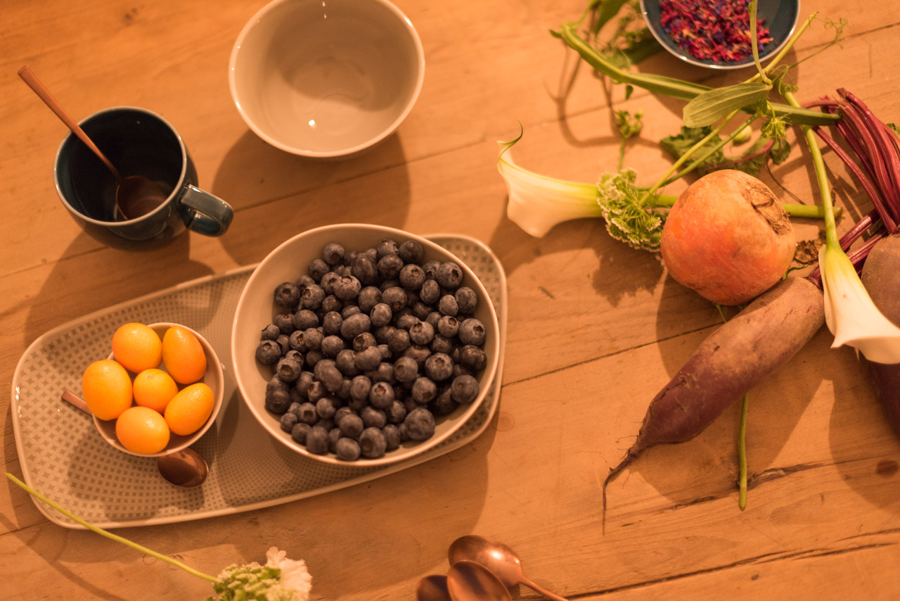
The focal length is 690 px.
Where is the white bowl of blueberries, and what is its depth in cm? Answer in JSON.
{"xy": [363, 344], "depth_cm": 37.9}
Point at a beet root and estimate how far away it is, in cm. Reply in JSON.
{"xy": [730, 366], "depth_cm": 39.7}
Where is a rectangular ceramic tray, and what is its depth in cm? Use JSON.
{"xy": [228, 440], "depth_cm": 41.4}
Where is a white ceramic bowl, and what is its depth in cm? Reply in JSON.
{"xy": [296, 267], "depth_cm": 40.9}
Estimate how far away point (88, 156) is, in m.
0.41
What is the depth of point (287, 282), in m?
0.41
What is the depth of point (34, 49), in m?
0.47
